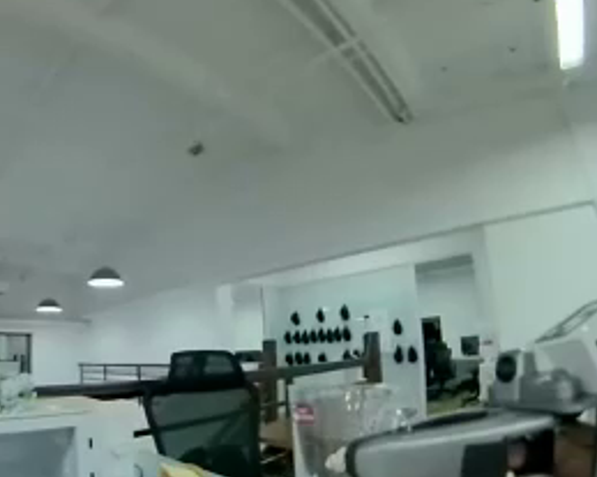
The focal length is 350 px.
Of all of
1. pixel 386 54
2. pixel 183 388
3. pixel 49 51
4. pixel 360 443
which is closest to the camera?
pixel 360 443

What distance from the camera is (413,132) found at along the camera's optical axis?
407.7 centimetres

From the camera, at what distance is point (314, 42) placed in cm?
311.8

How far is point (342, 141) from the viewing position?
4.422m

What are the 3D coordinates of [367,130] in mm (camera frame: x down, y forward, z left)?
(-1284, 4311, -838)

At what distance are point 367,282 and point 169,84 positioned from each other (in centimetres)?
432.4

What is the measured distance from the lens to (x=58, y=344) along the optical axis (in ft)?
17.204

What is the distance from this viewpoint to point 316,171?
449.5cm

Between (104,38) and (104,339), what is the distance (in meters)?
5.193

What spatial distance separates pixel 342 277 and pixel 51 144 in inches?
193.56

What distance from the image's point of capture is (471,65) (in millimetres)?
3483

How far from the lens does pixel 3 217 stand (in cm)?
410.7

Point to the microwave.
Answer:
(1, 473)

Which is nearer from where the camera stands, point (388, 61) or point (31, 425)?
point (31, 425)

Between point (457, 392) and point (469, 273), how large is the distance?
181.5 cm

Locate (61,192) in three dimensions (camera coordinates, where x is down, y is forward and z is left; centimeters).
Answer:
(-78.6, 414.3, 321.0)

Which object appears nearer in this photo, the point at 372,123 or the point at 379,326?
the point at 372,123

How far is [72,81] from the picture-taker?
2770 millimetres
